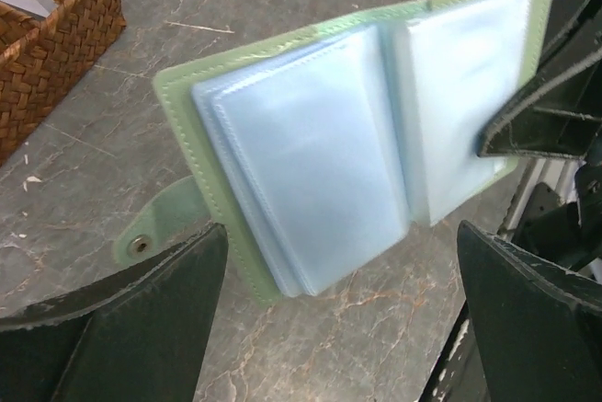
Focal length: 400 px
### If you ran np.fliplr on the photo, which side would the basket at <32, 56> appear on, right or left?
right

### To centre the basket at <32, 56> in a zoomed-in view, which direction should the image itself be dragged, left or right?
right

